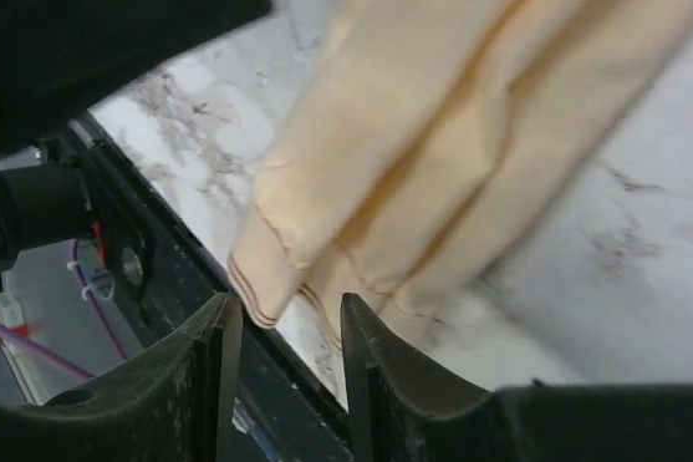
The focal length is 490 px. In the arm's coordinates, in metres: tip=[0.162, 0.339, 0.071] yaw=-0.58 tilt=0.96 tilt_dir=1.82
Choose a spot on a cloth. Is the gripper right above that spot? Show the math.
Cloth: at (482, 60)
Where the gripper would land: (370, 274)
Error right in the picture: about 0.038 m
Error up in the picture: about 0.069 m
Picture right, in the arm's axes = (cos(yaw), sin(yaw)) = (cos(-0.58), sin(-0.58)) = (0.836, -0.548)
Picture up, in the arm's axes = (-sin(yaw), cos(yaw)) = (0.548, 0.836)
Move = error right * picture right + error up * picture up = 0.038 * (0.836, -0.548) + 0.069 * (0.548, 0.836) = (0.070, 0.037) m
Target = tip + move = (0.162, 0.339) + (0.070, 0.037) = (0.232, 0.376) m
Distance to move = sqrt(0.070^2 + 0.037^2) = 0.079 m
Lined up (within 0.02 m)? 0.079 >= 0.02, so no
